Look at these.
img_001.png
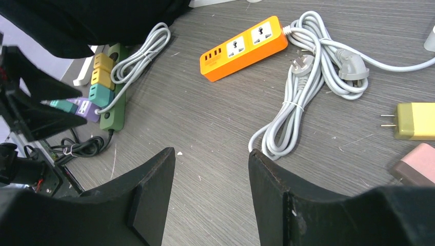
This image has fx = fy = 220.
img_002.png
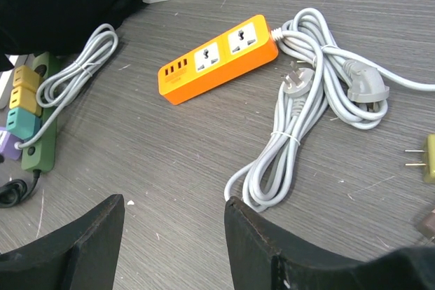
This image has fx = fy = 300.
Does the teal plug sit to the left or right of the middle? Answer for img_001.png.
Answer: left
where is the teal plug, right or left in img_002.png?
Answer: left
